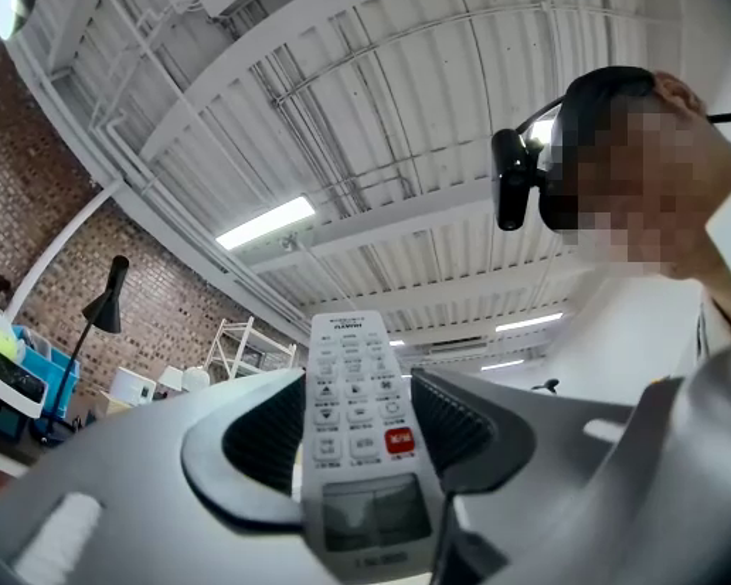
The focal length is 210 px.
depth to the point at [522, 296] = 3.62 m
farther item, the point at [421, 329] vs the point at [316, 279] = The point at [421, 329]
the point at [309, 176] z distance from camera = 1.91 m
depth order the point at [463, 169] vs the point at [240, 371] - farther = The point at [240, 371]
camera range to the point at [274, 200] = 2.15 m
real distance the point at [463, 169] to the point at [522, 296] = 2.99 m
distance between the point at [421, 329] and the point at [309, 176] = 3.94 m
